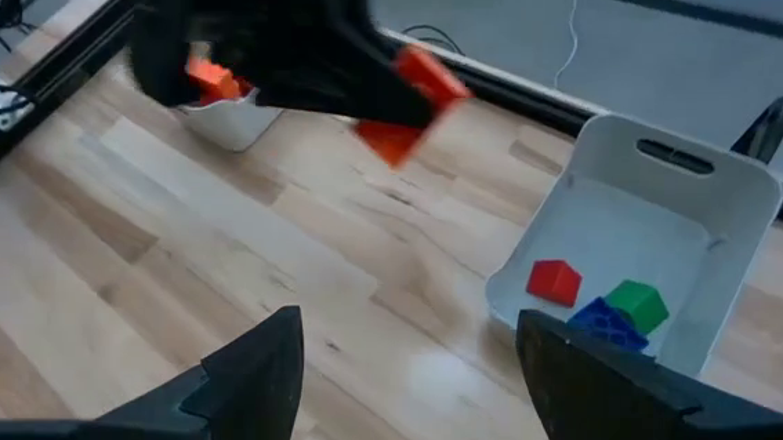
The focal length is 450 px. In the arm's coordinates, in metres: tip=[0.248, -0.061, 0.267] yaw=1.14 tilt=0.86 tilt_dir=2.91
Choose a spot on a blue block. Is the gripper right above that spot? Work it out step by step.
Blue block: pixel (597, 317)
Going straight down, the gripper lands at: (463, 431)
Offset right in the picture ≈ 0.109 m
Offset up in the picture ≈ 0.078 m
Picture right, in the arm's axes = (cos(yaw), sin(yaw)) = (cos(1.14), sin(1.14)) = (0.418, 0.909)
Picture up, in the arm's axes = (-sin(yaw), cos(yaw)) = (-0.909, 0.418)
Move = offset right × picture right + offset up × picture up = 0.109 × (0.418, 0.909) + 0.078 × (-0.909, 0.418) = (-0.025, 0.132) m
Goal = tip + move = (0.248, -0.061) + (-0.025, 0.132) = (0.223, 0.071) m
Length of the move = √((-0.025)² + 0.132²) = 0.134 m
Lined up (within 0.02 m)? 0.134 ≥ 0.02, so no
